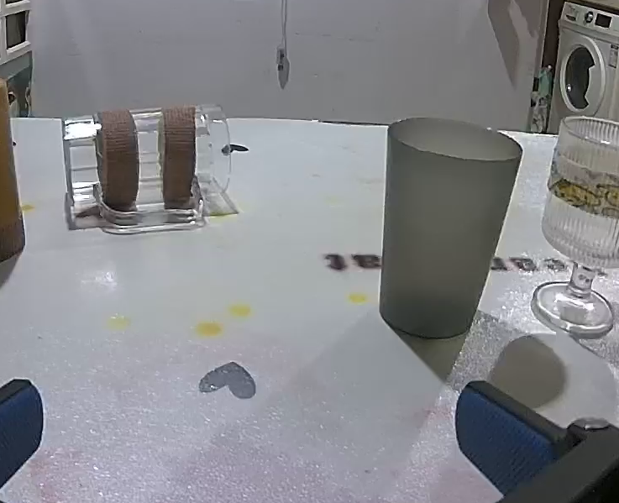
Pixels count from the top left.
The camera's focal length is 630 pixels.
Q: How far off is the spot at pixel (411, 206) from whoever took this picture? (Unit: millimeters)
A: 329 mm from the camera.
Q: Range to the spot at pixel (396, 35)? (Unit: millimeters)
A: About 1296 mm from the camera.
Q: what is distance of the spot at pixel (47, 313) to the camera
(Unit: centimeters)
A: Close to 35.4 cm.
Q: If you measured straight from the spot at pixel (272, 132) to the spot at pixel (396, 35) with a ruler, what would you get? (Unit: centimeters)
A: approx 72.6 cm
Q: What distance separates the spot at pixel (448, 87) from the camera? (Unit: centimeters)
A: I'd say 135.7 cm.
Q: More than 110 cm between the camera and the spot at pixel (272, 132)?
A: no
